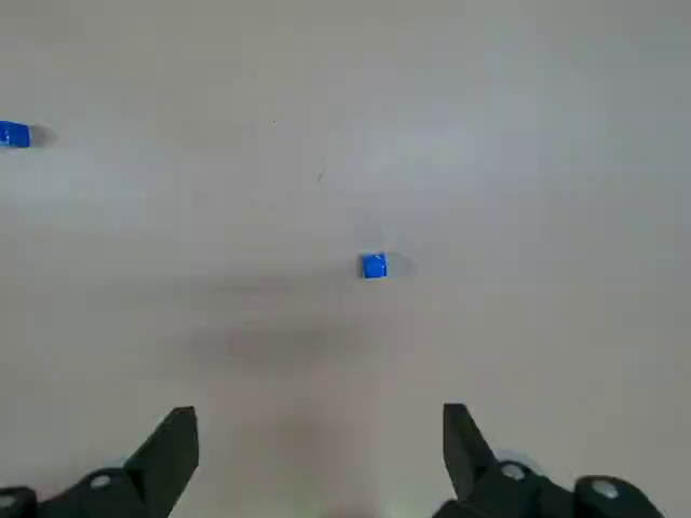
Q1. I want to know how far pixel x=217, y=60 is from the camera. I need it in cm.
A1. 58.5

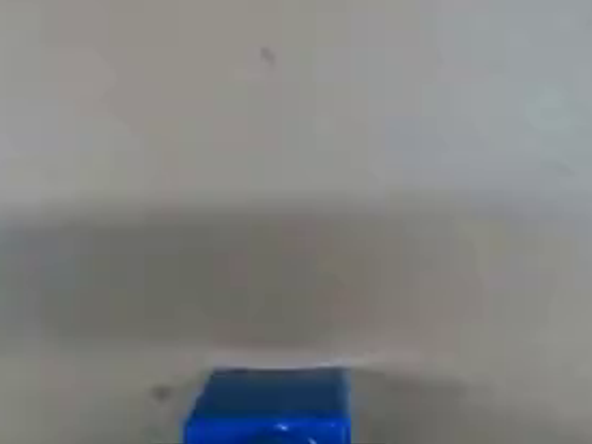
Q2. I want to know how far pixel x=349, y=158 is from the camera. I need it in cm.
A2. 18.8

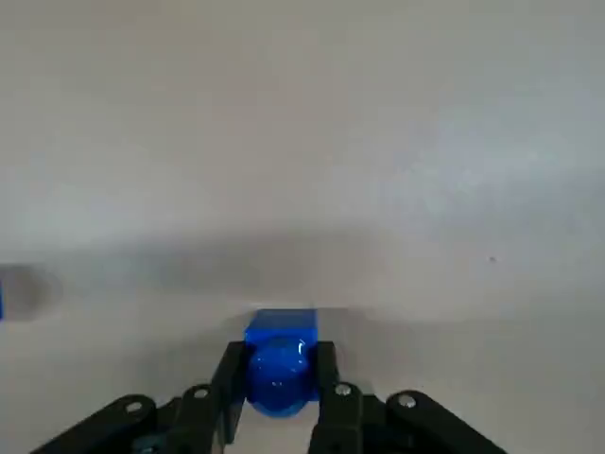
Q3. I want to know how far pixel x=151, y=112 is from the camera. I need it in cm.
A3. 18.9

